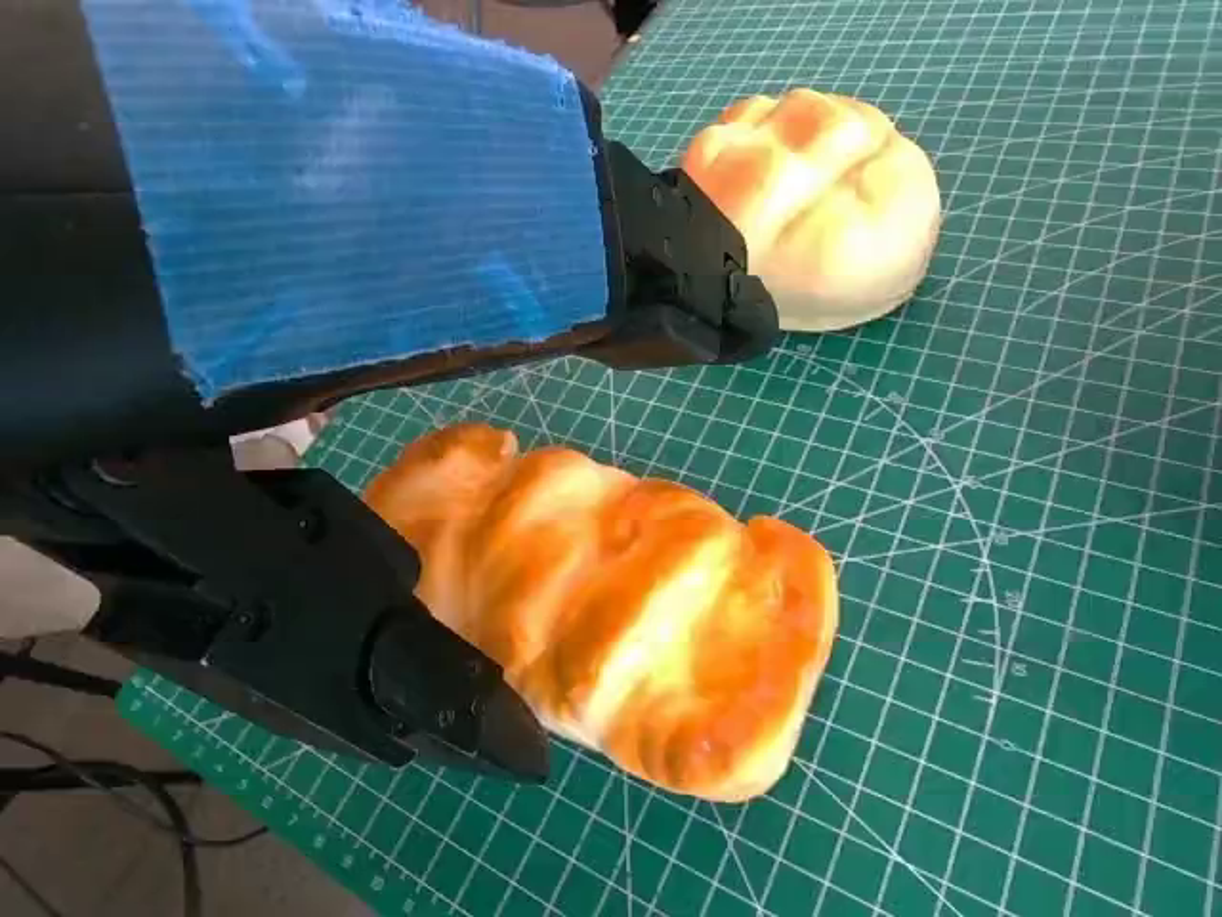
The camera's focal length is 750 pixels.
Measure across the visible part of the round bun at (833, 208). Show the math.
Real size: about 7.4 cm
Edges: (764, 96), (895, 308)
Size in the image = sqrt((895 - 764)^2 + (308 - 96)^2) = 249 px
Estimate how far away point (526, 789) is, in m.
0.169
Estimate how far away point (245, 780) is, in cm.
18.9
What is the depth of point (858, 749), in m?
0.156
